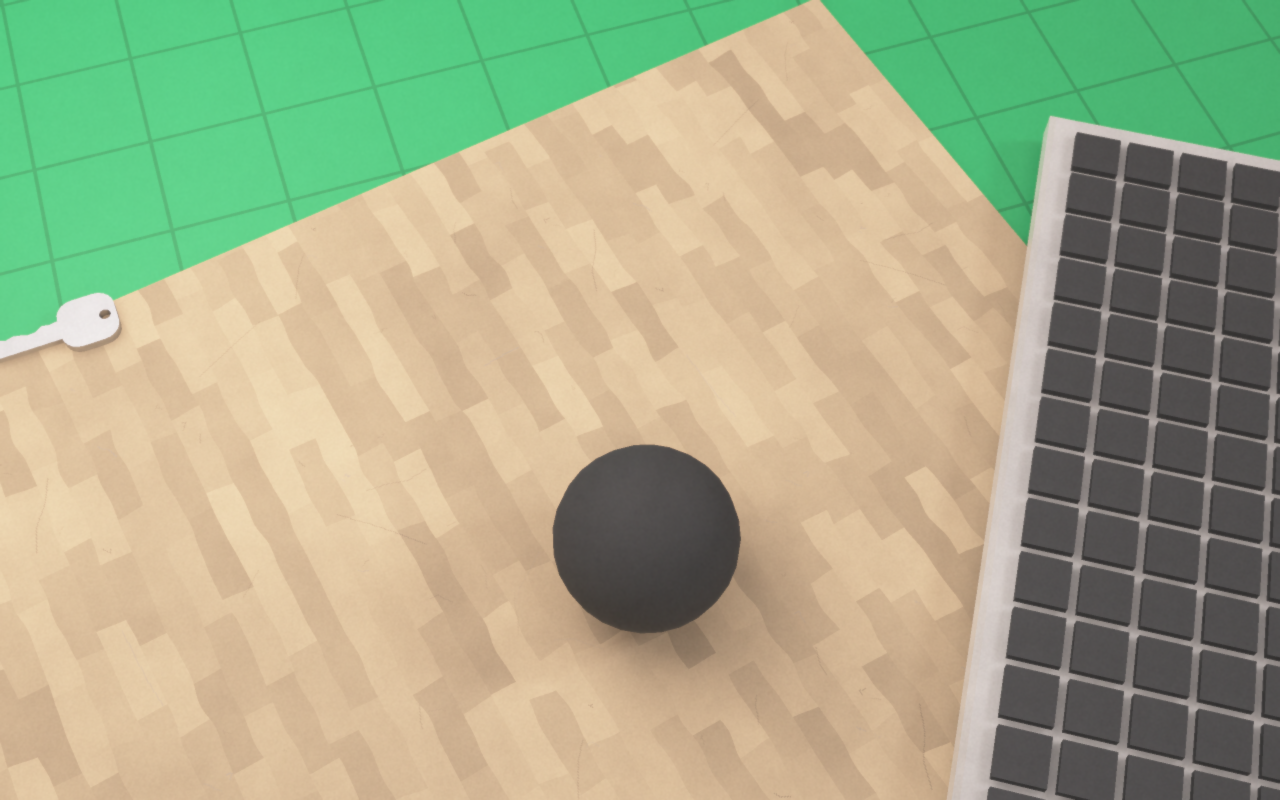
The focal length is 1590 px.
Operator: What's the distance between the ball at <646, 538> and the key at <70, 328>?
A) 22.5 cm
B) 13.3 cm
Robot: A)
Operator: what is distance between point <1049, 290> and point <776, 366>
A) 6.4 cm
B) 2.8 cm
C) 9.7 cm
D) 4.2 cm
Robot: C)
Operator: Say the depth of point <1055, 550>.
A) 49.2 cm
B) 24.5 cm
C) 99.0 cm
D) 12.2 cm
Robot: A)
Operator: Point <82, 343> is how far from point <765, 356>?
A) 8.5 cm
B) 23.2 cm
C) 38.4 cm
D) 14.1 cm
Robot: B)
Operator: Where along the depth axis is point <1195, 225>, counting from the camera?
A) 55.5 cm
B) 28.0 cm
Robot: A)
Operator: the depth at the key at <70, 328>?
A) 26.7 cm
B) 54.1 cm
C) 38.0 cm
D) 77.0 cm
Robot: B)
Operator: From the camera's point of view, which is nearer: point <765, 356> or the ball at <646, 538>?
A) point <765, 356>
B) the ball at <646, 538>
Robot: B)
